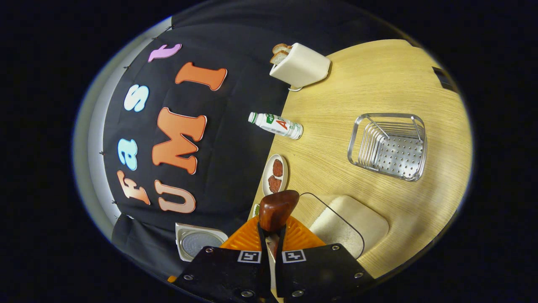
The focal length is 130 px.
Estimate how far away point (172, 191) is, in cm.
67.5
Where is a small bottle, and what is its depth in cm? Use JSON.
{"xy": [275, 124], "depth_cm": 38.9}
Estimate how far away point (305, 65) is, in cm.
29.6
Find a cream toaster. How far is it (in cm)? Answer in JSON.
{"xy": [299, 65], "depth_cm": 30.0}
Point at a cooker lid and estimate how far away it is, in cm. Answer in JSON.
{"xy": [197, 240], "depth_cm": 37.2}
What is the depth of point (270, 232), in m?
0.100
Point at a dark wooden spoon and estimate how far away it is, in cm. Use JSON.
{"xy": [275, 210], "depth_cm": 8.8}
